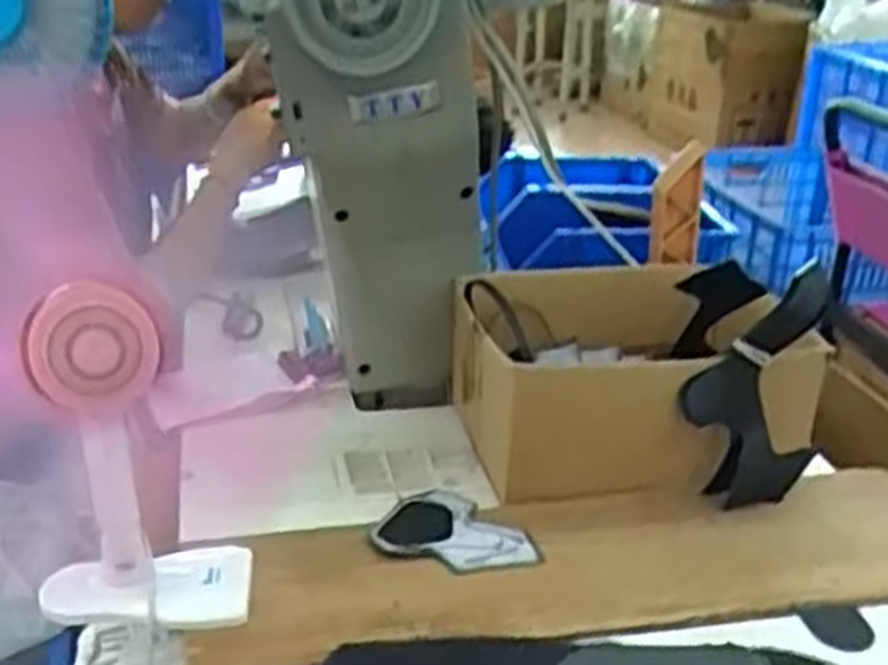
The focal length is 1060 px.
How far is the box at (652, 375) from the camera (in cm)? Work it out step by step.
Edge pixels: (452, 387), (822, 387)
Physical span: about 31.3 cm
Apparent span = 822 - 452 = 370 px
Distance from the camera = focal length * physical span / apparent span = 1060 * 31.3 / 370 = 89.7 cm
